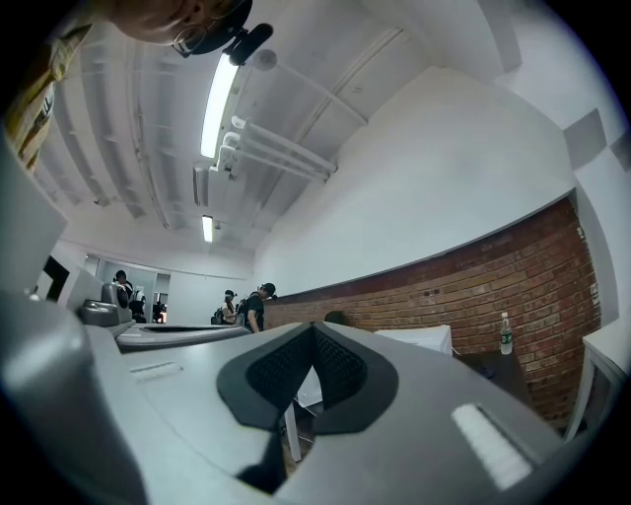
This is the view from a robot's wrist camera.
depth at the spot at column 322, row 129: 1541 mm.
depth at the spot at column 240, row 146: 1343 mm.
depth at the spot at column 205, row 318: 3447 mm.
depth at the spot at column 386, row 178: 1131 mm.
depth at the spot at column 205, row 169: 1502 mm.
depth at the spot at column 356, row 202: 1402 mm.
